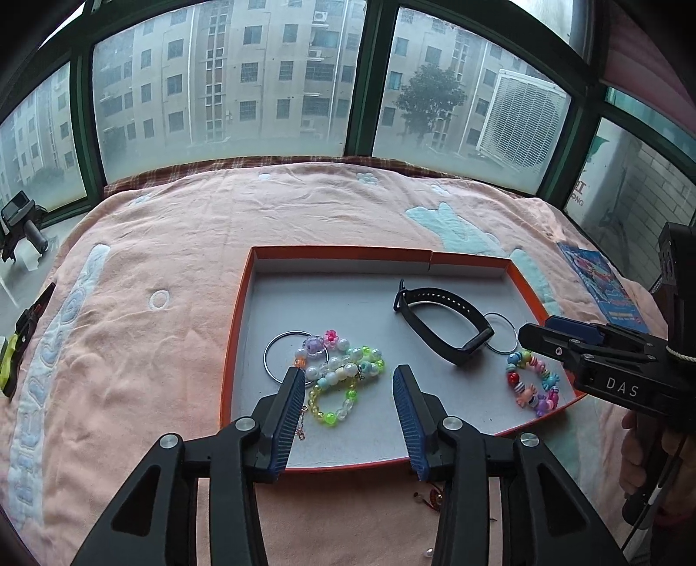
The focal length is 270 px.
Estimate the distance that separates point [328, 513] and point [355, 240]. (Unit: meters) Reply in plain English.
A straight line from point [328, 513] to point [355, 240] would be 0.278 m long.
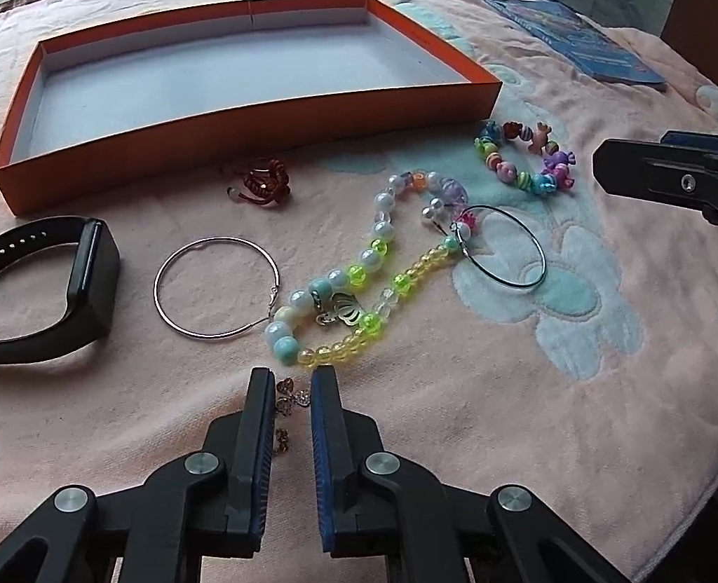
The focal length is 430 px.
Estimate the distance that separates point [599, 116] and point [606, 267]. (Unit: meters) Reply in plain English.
A straight line from point [599, 116] to point [606, 267] would be 0.196 m long.
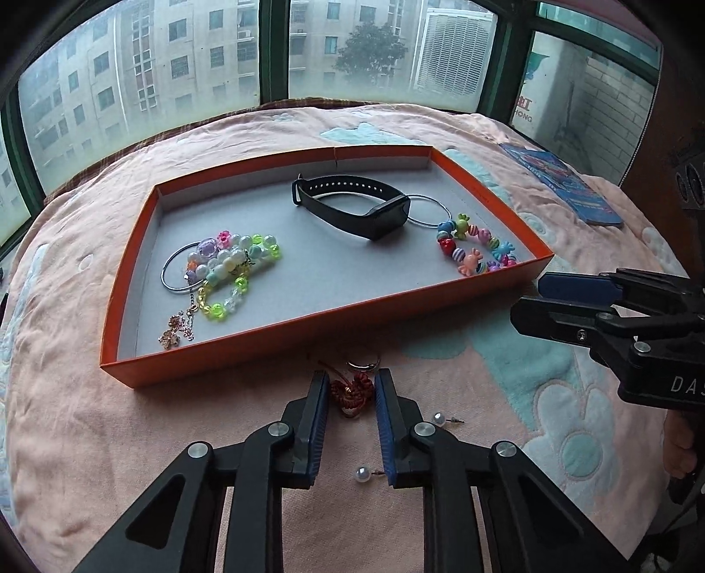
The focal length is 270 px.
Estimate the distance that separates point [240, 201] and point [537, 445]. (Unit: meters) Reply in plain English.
A straight line from point [240, 201] to point [537, 445] would be 0.285 m long.
